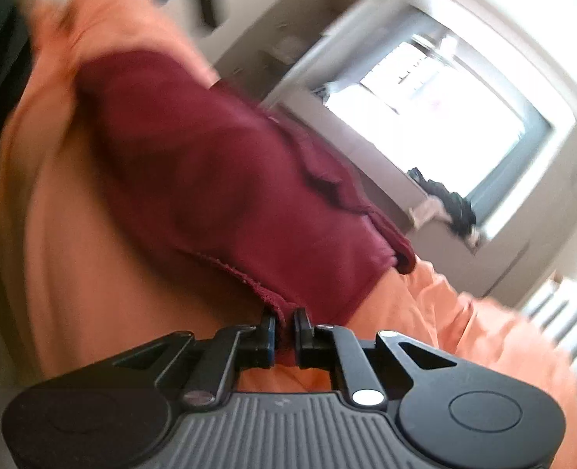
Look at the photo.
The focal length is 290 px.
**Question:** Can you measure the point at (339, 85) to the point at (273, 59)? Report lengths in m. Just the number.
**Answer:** 0.63

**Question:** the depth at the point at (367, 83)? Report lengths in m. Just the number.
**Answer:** 2.47

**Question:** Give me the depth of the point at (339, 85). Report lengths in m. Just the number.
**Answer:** 2.18

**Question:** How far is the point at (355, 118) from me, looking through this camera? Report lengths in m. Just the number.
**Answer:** 2.54

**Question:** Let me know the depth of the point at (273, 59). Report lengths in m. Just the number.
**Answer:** 2.21

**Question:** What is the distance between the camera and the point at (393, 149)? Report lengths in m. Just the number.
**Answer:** 2.56

